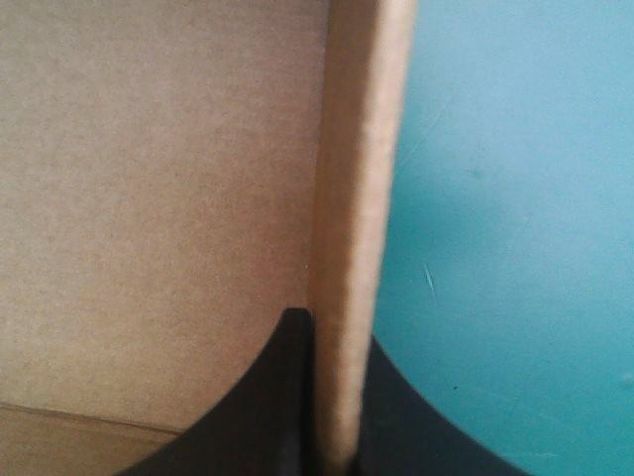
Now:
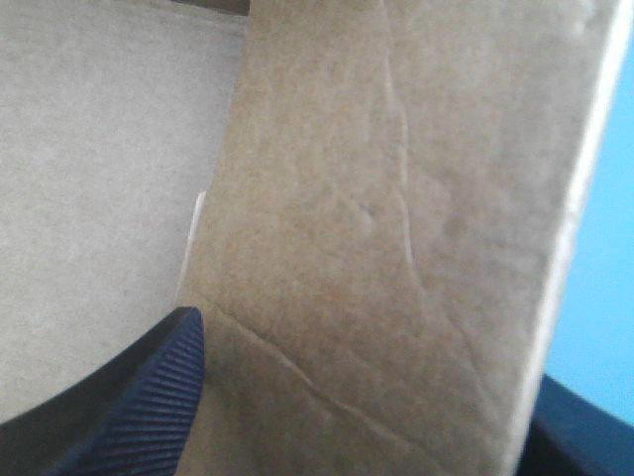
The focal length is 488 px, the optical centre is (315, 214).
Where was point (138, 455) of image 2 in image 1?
on the gripper
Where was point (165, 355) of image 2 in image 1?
on the gripper
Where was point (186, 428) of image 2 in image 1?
on the gripper
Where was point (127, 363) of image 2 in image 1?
on the gripper
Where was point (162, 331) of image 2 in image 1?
on the gripper
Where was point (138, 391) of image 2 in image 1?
on the gripper
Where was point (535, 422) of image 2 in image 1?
on the gripper
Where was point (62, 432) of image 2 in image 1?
on the gripper
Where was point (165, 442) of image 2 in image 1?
on the gripper
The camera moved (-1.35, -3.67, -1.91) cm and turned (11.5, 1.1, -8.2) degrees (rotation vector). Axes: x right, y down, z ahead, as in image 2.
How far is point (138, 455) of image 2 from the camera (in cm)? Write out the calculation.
Same point in image 1: it moves with the camera, so can't triangulate
Estimated depth: about 8.2 cm
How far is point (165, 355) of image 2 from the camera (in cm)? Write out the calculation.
Same point in image 1: it moves with the camera, so can't triangulate
Estimated depth: about 9.5 cm
